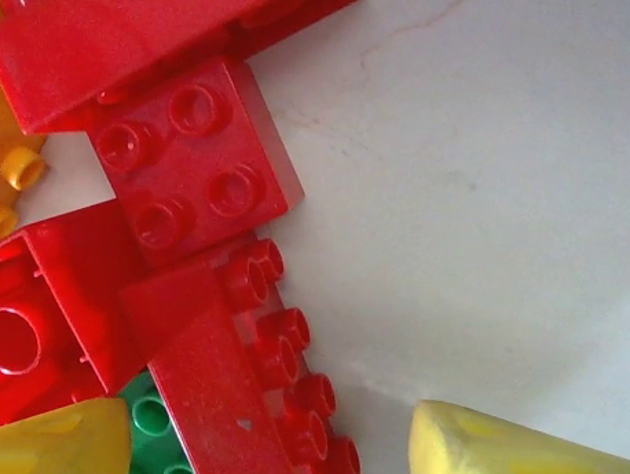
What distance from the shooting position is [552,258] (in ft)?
0.372

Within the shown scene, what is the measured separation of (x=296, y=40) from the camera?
0.364ft

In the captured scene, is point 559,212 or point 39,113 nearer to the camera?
point 39,113

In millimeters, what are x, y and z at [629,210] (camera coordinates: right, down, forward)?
(60, -5, 109)

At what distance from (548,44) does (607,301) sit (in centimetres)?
5.2

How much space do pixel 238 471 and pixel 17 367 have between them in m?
0.045

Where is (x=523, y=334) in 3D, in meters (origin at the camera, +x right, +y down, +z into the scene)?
(0.043, 0.020, 0.118)

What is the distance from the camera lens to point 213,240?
0.101m

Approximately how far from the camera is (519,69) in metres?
0.107

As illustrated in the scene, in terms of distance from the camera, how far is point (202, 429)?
0.321 ft

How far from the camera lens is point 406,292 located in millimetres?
119

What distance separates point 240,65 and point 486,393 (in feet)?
0.284

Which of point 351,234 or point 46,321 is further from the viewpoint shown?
point 351,234

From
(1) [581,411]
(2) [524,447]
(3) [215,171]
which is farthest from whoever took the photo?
(1) [581,411]

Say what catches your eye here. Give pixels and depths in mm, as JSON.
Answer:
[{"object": "long red brick", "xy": [253, 430], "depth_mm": 96}]

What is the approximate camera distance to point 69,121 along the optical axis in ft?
0.314

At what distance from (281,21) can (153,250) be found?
0.161 ft

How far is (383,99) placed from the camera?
0.111m
